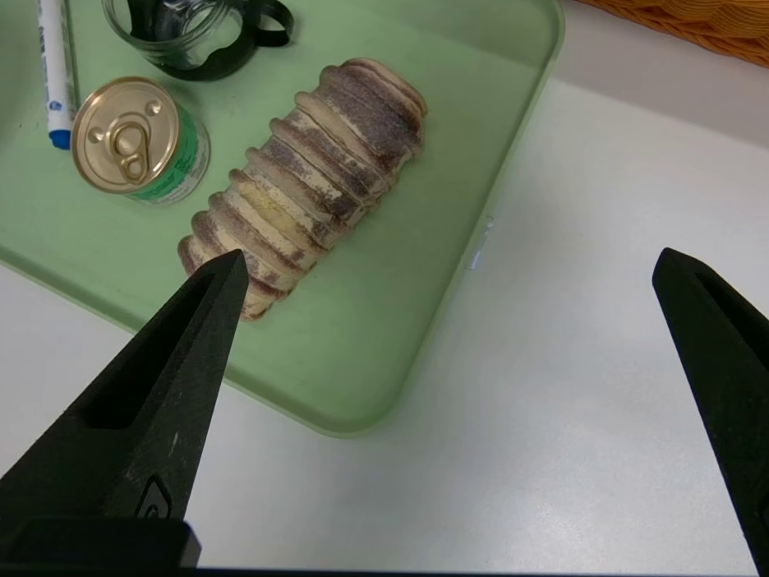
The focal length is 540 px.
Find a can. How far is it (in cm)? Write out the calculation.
Position in the image: (140, 140)
Opposite edges: (97, 188), (179, 104)
Size in the image = √((179 − 97)² + (188 − 104)²) = 117 px
True size ≈ 6.4 cm
Depth = focal length × true size / size in the image = 540 × 6.4 / 117 = 29.5 cm
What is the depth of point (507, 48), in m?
0.297
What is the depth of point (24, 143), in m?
0.341
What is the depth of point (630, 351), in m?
0.268
